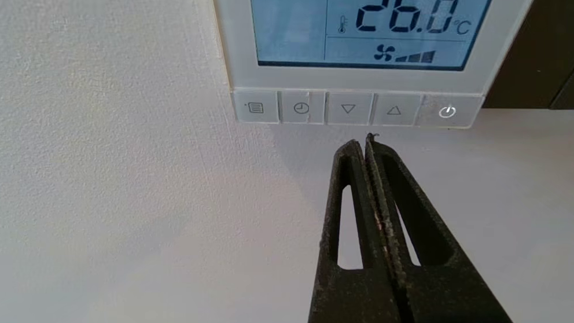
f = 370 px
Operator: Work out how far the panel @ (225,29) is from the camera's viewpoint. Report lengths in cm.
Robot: The panel @ (225,29) sits about 10.9 cm away.
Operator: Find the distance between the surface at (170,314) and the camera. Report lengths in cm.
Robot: Close to 36.7 cm.
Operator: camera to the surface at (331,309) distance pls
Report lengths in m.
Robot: Its depth is about 0.074 m.
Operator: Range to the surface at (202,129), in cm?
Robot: I'd estimate 17.0 cm.
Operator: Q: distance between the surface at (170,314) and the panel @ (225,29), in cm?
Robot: Looks like 33.3 cm.
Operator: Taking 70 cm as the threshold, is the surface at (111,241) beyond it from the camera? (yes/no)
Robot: no
